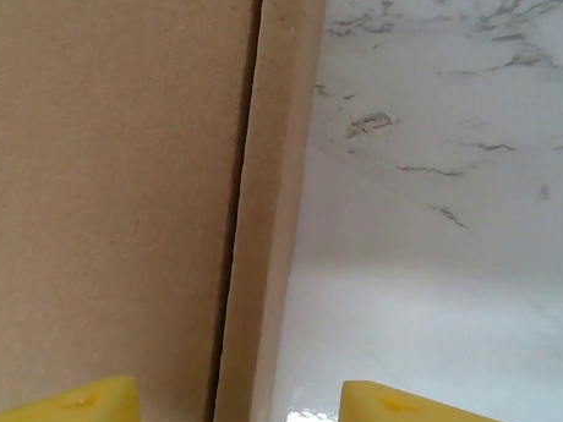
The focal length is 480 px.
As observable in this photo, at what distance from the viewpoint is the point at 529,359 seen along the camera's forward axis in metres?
0.14

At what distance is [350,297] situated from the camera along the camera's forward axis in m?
0.14

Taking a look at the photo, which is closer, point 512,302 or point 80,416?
point 80,416

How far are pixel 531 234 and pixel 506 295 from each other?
1.8 centimetres

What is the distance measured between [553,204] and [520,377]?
0.159 feet

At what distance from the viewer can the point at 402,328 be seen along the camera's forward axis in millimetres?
143

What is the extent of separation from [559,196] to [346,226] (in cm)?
5.6

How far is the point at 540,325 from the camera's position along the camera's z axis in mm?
137

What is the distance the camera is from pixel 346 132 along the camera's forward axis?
0.462 feet

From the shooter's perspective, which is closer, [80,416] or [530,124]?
[80,416]

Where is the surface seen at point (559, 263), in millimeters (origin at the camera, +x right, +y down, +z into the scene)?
(74, 14, 135)

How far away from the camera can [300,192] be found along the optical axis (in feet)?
0.47

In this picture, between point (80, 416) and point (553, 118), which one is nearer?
point (80, 416)

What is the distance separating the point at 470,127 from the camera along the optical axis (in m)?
0.14

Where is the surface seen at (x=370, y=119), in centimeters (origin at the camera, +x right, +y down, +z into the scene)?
(2.5, -2.6, 13.9)

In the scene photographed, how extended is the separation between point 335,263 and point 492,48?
72 mm

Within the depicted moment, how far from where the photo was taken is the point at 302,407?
5.89 inches

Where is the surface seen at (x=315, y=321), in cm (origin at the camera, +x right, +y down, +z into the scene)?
(1.0, 3.3, 14.7)

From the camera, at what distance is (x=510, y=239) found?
0.14 m

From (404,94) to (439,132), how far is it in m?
0.01
